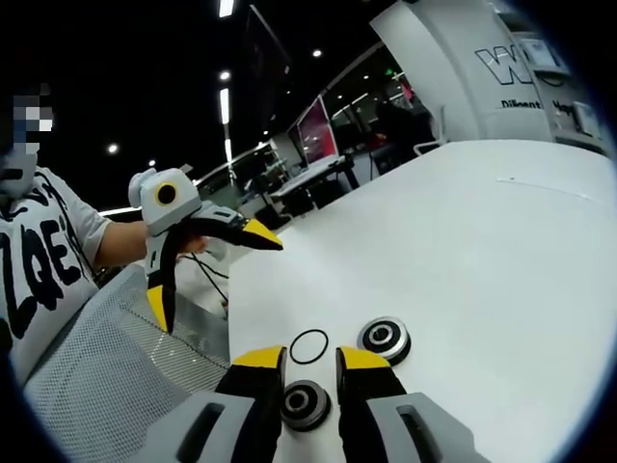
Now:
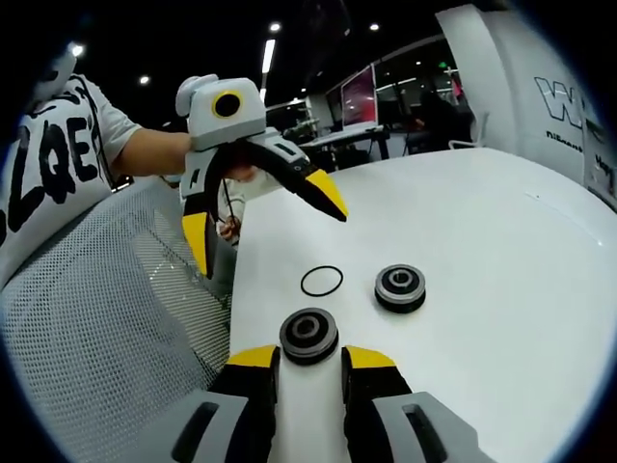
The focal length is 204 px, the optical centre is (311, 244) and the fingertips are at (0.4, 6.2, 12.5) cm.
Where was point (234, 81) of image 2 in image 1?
[168, 173]
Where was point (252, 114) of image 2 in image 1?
[187, 196]
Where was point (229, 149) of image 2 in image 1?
[178, 228]
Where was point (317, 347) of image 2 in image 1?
[310, 417]
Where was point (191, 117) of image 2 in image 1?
[143, 209]
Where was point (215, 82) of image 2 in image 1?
[155, 175]
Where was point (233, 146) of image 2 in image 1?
[181, 225]
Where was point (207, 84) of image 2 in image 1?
[149, 178]
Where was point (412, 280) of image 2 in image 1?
[392, 333]
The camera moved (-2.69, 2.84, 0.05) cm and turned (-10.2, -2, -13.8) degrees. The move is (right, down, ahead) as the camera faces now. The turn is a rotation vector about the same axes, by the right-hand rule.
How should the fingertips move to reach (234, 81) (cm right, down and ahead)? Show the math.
Match in image 1: (168, 173)
Lens distortion: too large to triangulate
Depth ≈ 13.1 cm
Right of the camera ≈ -7.0 cm
Down from the camera ≈ -14.9 cm
Offset = (right, down, depth) - fingertips = (-7.0, -14.9, 13.1) - (0.4, 6.2, 12.5) = (-7.4, -21.1, 0.6) cm
Would closing now pinch that exact spot? no
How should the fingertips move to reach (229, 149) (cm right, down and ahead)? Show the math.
Match in image 1: (178, 228)
Lens distortion: too large to triangulate
Depth ≈ 18.1 cm
Right of the camera ≈ -8.4 cm
Down from the camera ≈ -9.8 cm
Offset = (right, down, depth) - fingertips = (-8.4, -9.8, 18.1) - (0.4, 6.2, 12.5) = (-8.8, -16.0, 5.6) cm
Would closing now pinch that exact spot? no
